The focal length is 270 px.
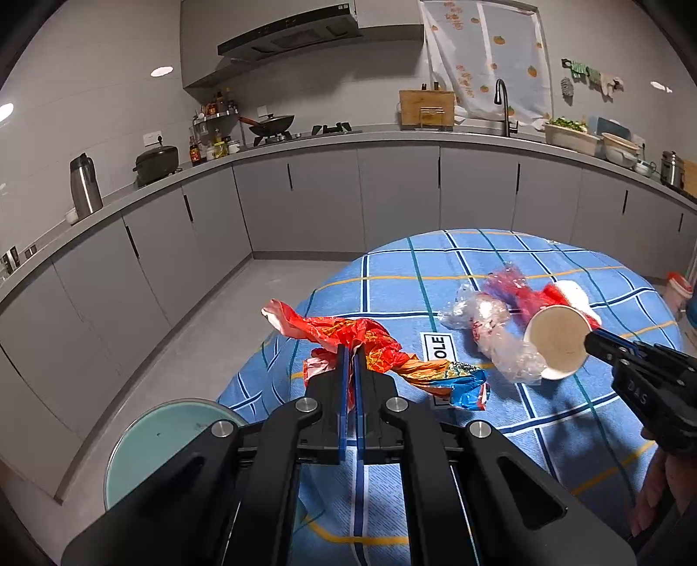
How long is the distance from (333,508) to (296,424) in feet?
0.45

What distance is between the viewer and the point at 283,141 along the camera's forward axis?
56.57 inches

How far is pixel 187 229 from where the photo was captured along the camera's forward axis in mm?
1240

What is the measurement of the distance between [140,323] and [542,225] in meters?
2.16

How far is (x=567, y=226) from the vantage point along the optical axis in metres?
1.16

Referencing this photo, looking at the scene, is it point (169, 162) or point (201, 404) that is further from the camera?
point (169, 162)

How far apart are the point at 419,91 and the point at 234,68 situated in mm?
1378

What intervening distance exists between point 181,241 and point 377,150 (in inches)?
44.59

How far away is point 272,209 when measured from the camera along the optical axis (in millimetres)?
1626

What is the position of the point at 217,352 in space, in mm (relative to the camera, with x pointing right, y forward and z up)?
(-628, 1149, -314)

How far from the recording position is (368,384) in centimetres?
9.2

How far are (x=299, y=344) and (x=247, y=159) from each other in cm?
155.4

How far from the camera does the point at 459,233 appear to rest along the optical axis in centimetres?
49.7

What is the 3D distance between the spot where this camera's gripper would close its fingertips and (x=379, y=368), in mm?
20

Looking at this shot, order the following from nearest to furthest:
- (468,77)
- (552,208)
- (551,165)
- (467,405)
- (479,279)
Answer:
(467,405) < (479,279) < (551,165) < (552,208) < (468,77)

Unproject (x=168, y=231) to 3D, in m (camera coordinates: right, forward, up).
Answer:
(-0.901, 1.106, 0.274)

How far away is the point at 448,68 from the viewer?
130.6cm

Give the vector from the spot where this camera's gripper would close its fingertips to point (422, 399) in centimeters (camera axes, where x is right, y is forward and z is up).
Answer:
(6.6, 8.7, -6.6)

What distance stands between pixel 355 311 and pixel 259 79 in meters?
2.23

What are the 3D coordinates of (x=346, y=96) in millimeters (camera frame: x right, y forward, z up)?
(-13, 1580, 1355)

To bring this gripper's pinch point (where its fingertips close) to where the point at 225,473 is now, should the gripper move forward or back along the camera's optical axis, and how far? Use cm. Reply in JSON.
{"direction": "back", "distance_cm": 7.9}

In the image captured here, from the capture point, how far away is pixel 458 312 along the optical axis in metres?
0.28

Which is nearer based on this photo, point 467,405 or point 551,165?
point 467,405

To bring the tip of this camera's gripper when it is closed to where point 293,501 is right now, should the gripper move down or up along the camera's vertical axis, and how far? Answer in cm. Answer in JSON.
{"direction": "down", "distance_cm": 1.7}

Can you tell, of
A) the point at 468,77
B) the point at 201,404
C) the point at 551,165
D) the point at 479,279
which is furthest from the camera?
the point at 468,77

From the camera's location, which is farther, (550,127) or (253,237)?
(253,237)

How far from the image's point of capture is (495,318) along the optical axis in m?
0.24
